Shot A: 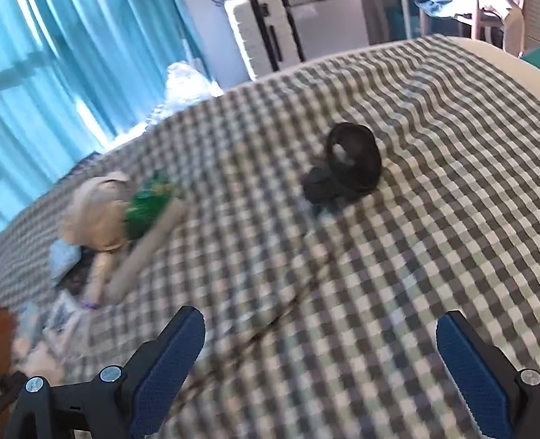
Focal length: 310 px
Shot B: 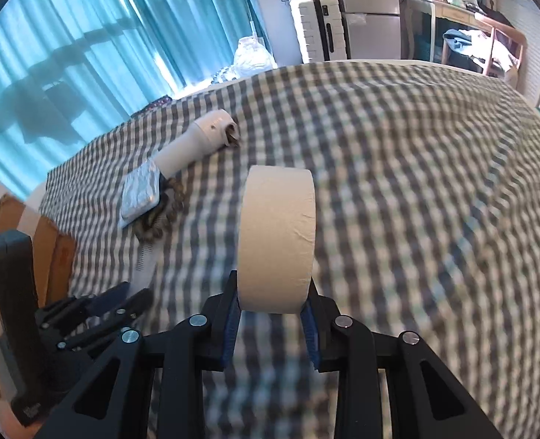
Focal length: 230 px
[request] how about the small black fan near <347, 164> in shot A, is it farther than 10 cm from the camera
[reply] Yes
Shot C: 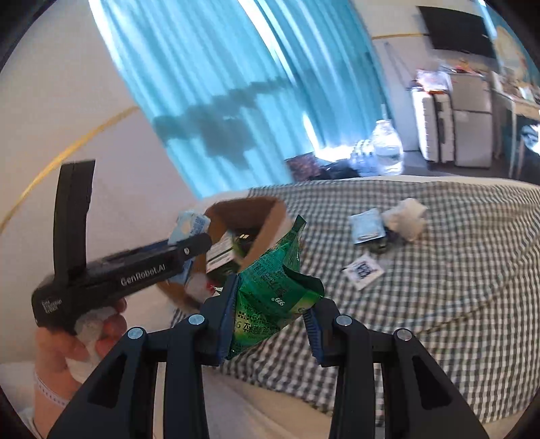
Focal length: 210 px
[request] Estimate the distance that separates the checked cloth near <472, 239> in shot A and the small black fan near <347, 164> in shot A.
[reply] Around 11.3 cm
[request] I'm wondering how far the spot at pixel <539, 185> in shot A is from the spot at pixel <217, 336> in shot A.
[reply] Around 29.9 cm
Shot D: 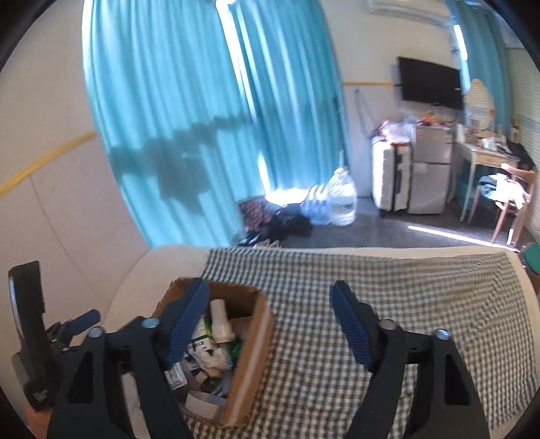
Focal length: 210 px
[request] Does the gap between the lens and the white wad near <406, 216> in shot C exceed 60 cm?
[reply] No
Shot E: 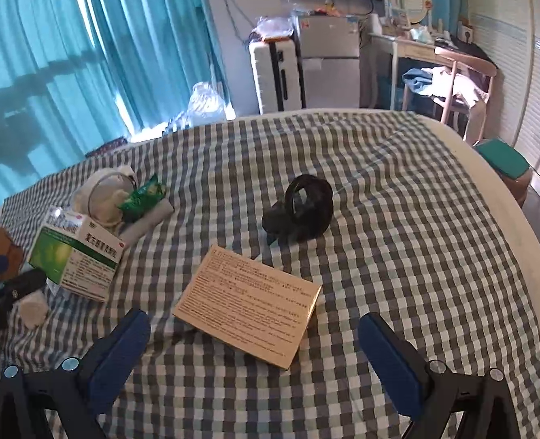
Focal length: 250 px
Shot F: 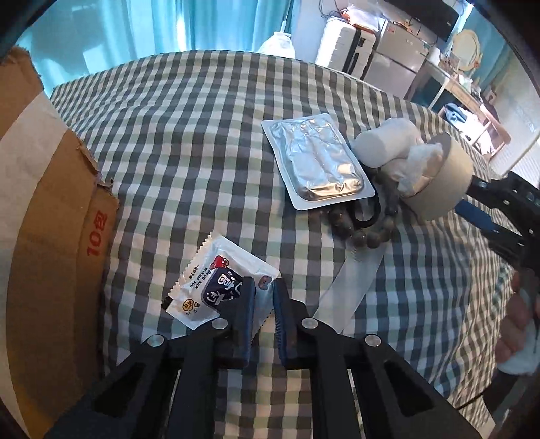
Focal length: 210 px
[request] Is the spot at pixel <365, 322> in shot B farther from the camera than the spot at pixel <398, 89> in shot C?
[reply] No
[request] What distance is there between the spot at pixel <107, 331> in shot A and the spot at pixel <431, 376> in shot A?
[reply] Around 27.9 cm
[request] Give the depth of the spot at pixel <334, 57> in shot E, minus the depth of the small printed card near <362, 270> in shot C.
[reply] 93.1 cm
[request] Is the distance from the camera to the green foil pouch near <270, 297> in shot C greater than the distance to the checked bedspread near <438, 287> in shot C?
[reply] No
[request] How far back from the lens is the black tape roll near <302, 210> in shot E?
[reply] Around 23.2 cm
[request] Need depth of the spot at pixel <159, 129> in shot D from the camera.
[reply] Around 86.3 cm
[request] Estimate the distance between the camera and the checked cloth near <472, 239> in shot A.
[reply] Around 19.0 cm
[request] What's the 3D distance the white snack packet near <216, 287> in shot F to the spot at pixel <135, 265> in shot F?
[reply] Around 5.6 cm
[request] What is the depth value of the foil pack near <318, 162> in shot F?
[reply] Around 14.5 cm
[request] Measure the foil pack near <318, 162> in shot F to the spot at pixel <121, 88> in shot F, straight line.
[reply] Around 25.4 cm
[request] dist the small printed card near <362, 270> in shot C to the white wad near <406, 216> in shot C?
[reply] Around 14.0 cm
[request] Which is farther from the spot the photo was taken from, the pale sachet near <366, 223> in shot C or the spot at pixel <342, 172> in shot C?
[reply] The spot at pixel <342, 172> in shot C
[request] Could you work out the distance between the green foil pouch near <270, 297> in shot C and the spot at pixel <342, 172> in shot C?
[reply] Around 174.6 cm
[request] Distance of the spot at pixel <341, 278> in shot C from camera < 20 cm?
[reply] No
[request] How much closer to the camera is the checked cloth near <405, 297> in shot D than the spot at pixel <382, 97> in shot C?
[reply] 105.9 cm
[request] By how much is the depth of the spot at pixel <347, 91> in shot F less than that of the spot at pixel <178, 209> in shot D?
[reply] 84.9 cm
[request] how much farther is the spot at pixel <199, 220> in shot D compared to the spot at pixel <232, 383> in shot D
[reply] Around 92.8 cm
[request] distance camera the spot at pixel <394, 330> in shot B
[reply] Around 12.4 cm
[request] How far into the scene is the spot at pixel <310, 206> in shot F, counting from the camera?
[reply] Around 13.9 cm
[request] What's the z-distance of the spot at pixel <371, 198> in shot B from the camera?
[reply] Around 17.5 cm
